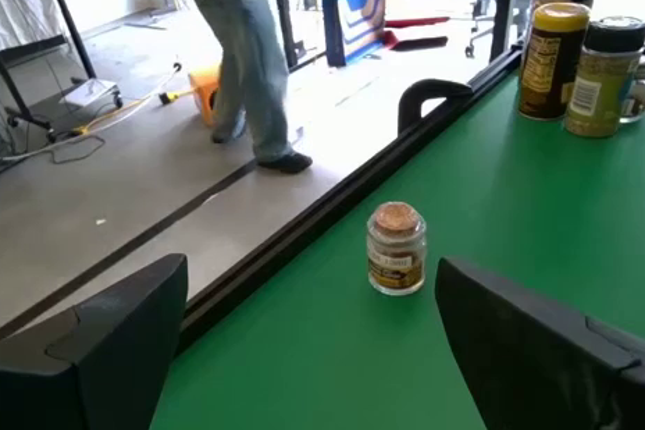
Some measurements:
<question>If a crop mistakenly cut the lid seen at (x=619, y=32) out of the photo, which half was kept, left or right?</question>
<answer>left</answer>
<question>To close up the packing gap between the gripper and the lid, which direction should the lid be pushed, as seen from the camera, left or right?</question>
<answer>left</answer>
